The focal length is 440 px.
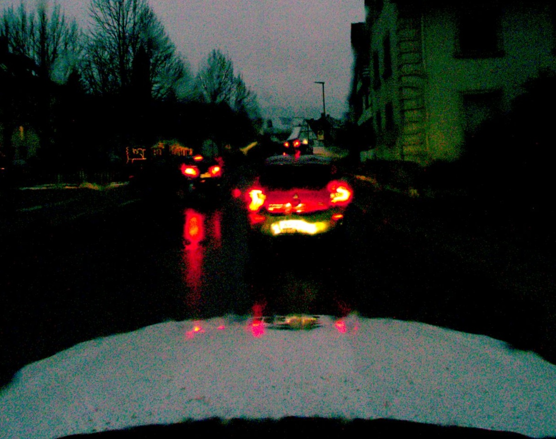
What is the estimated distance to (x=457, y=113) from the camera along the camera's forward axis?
13.8 metres

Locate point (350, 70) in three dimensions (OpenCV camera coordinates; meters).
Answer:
(4.90, -9.71, 28.42)

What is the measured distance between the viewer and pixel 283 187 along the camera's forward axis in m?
6.52

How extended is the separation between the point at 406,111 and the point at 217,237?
894cm

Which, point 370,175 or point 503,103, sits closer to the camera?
point 503,103

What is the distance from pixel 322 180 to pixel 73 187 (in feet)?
53.6

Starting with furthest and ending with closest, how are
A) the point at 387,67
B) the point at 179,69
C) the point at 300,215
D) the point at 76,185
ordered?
1. the point at 179,69
2. the point at 76,185
3. the point at 387,67
4. the point at 300,215

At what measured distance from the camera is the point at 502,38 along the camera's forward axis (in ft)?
44.3

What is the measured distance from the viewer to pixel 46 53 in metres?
10.6

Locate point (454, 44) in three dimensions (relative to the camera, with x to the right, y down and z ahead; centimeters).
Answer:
(578, -555, 1370)

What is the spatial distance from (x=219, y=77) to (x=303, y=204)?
41.1 meters

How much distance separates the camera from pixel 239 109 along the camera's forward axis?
45694 millimetres

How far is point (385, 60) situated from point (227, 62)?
30647 mm

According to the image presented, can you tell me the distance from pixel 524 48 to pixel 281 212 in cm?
1178

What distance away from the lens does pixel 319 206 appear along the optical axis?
21.3 feet

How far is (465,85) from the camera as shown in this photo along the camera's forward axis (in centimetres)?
1385

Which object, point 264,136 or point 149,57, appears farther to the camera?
point 264,136

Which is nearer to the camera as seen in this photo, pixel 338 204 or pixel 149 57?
pixel 338 204

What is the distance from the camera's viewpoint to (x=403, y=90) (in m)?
14.1

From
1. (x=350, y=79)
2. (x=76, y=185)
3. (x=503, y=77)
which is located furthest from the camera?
(x=350, y=79)

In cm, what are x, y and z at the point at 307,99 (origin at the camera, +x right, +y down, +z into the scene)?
(44, -172, 629)

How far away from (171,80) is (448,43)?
16.4 m

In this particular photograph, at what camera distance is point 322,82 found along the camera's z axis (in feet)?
20.2
